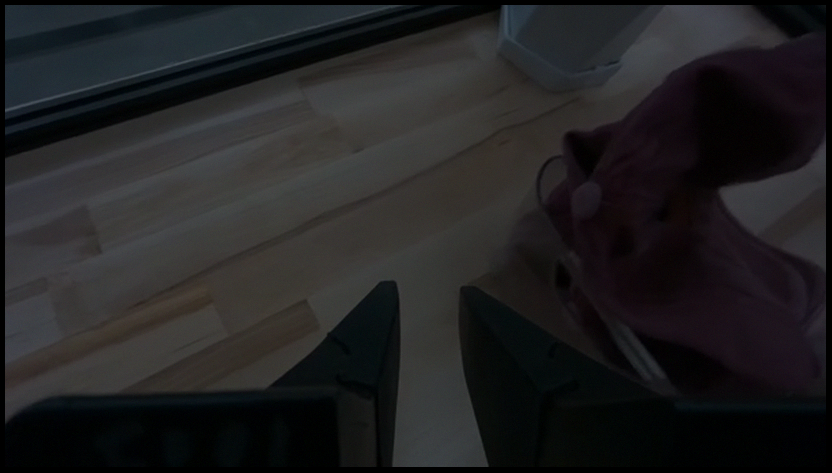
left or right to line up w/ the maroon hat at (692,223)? Right.
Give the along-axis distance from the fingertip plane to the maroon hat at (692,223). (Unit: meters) 0.13 metres.
